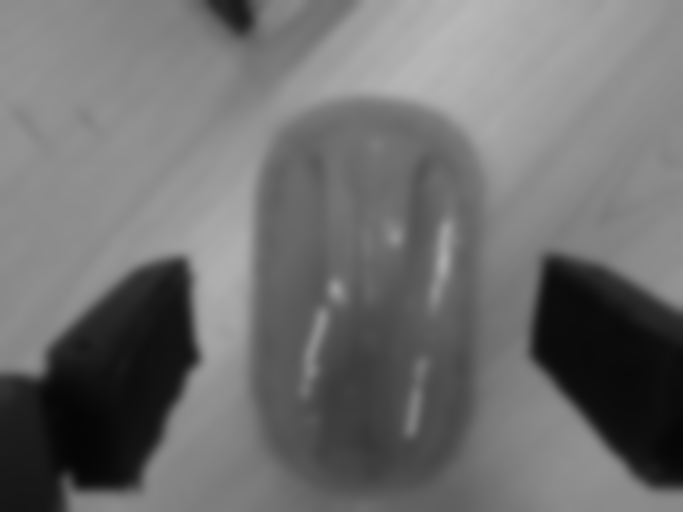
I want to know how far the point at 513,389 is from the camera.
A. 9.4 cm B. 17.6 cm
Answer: B. 17.6 cm
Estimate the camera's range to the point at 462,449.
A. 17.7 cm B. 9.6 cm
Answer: A. 17.7 cm
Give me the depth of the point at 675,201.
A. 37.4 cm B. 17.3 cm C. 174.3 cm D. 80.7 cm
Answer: B. 17.3 cm
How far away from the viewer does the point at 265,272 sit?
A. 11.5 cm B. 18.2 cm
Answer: B. 18.2 cm
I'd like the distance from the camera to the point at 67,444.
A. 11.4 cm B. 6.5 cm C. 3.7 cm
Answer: B. 6.5 cm
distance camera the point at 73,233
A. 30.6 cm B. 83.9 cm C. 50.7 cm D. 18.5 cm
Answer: D. 18.5 cm
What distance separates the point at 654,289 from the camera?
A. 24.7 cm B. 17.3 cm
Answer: B. 17.3 cm
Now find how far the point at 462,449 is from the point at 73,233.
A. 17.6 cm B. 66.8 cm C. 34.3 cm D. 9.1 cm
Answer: A. 17.6 cm
